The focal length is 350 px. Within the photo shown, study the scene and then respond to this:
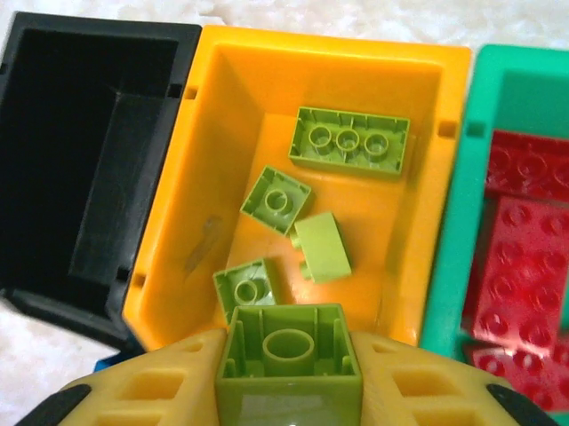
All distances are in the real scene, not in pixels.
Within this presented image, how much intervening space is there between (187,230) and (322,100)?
0.328ft

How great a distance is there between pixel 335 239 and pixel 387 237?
5.1 cm

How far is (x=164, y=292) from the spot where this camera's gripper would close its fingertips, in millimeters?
92

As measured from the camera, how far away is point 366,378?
6.8 cm

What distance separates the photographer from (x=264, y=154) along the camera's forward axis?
0.753ft

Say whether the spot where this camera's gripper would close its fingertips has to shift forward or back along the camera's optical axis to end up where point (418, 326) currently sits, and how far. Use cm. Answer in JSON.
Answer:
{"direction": "forward", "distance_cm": 3.2}

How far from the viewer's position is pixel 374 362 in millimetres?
72

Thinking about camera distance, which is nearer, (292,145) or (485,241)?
(485,241)

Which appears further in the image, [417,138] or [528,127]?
[417,138]

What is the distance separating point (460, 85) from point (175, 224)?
0.13 metres

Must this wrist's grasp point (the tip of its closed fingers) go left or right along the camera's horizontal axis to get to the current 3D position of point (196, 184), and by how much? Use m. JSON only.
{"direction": "left", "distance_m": 0.044}

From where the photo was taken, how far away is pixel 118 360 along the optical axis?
0.639 feet

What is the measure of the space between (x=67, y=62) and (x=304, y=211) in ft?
0.56

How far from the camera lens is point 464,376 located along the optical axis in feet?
0.21

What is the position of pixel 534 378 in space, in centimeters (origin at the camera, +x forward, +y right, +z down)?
(16.2, 11.7, 7.6)

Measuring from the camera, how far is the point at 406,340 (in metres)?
0.13

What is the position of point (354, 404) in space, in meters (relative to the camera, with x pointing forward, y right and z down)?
(0.071, 0.014, 0.038)

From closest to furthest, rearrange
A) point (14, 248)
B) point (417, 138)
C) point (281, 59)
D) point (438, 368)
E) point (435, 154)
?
1. point (438, 368)
2. point (435, 154)
3. point (281, 59)
4. point (417, 138)
5. point (14, 248)

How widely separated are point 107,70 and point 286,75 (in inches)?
5.08

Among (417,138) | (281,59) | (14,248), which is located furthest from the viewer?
(14,248)

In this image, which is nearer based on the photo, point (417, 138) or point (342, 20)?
point (417, 138)

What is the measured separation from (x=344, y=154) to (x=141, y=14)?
0.21 m

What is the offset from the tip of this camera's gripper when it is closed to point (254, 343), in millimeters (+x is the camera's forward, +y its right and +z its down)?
(1, -9, -1)

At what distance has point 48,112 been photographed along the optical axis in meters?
0.22

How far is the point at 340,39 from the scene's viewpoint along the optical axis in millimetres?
148

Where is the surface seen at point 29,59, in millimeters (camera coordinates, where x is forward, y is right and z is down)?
(199, -146, -91)

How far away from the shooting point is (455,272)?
0.408ft
